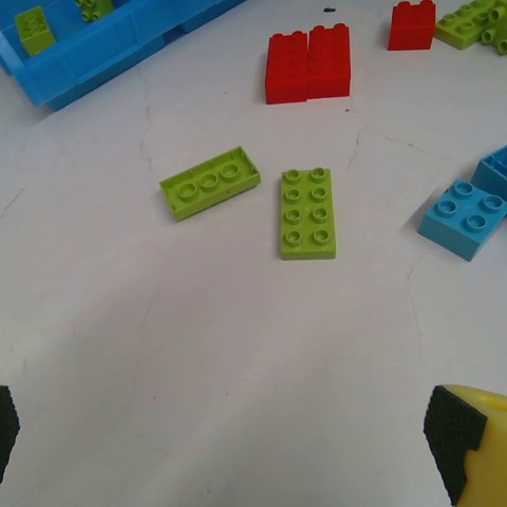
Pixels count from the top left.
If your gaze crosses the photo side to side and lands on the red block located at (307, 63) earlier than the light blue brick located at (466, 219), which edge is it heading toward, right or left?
right

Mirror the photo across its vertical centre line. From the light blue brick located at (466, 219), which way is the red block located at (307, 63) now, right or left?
right

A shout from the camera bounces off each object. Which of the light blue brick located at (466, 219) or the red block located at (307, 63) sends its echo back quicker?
the light blue brick

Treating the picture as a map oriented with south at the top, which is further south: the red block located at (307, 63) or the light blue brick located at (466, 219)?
the red block

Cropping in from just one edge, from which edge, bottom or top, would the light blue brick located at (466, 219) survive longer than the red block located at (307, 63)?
top

